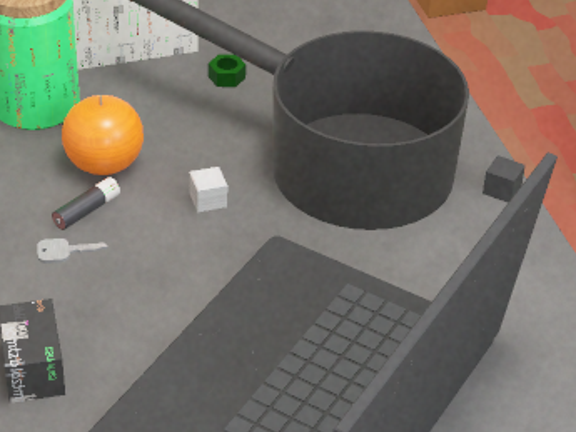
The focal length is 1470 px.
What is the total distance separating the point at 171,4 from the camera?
4.376ft

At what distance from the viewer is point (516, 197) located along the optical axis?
3.332 ft

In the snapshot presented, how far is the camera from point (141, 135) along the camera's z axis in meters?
1.308

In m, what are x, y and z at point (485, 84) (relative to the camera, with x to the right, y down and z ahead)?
(0.335, -0.225, 2.523)

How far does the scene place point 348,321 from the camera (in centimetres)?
118.2

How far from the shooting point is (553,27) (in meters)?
2.662

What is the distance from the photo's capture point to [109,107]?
129.3 cm

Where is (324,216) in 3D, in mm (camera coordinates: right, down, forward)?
(32, 0, 1284)

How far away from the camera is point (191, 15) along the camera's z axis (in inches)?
52.31

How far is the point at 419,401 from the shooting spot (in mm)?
1013

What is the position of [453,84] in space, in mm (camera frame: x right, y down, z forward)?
(147, -118, 1319)

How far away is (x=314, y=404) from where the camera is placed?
3.648ft
